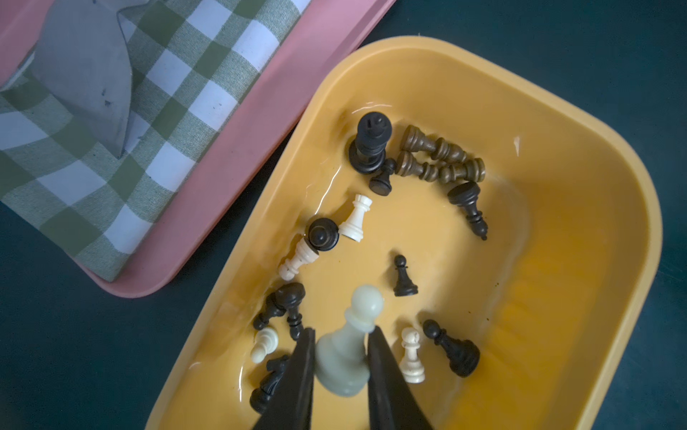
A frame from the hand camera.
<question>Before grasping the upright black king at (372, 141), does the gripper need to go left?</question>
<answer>no</answer>
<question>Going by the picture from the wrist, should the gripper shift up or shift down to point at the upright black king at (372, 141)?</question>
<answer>up</answer>
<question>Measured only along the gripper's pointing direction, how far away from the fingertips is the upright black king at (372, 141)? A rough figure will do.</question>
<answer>61 mm</answer>
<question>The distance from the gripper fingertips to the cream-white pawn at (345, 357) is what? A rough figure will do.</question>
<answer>12 mm</answer>
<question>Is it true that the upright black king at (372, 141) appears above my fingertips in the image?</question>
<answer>yes</answer>
